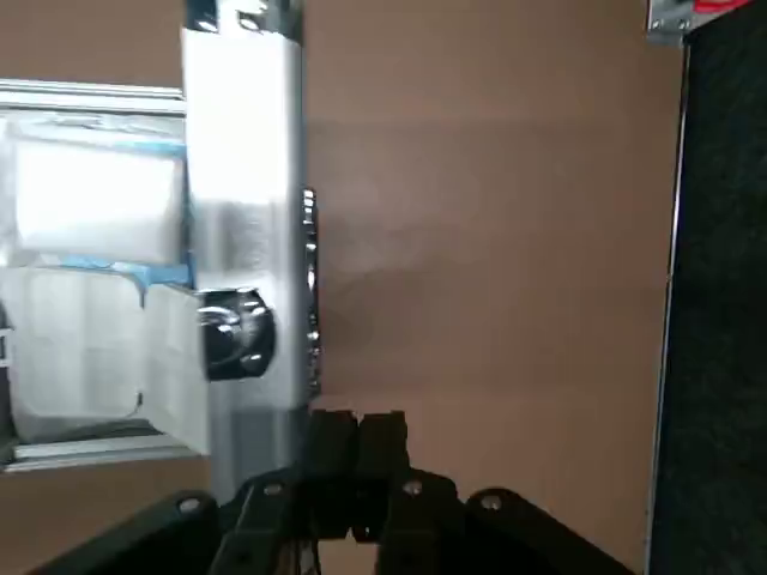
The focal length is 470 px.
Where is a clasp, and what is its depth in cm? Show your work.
Pixel: (236, 336)
Edges: (233, 290), (242, 379)
Span in pixels = sqrt((242 - 233)^2 + (379 - 290)^2) = 89 px
Real span ≈ 3.2 cm
Distance = focal length * real span / span in pixels = 470 * 3.2 / 89 = 16.9 cm
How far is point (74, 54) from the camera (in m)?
0.379
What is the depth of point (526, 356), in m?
0.503
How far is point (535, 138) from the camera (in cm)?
46.8
